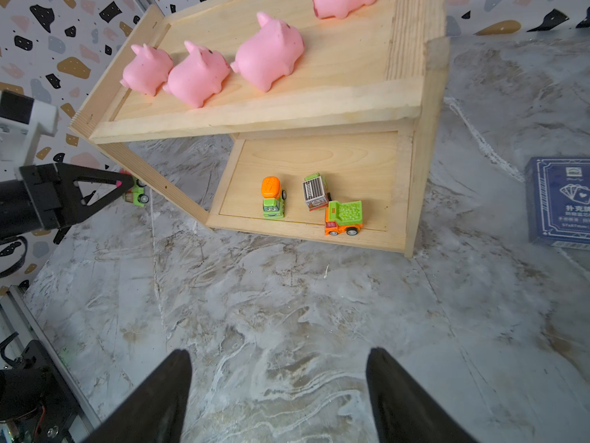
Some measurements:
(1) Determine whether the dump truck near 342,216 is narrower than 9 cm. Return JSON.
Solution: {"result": true}
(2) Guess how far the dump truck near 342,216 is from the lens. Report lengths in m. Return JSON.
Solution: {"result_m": 0.288}
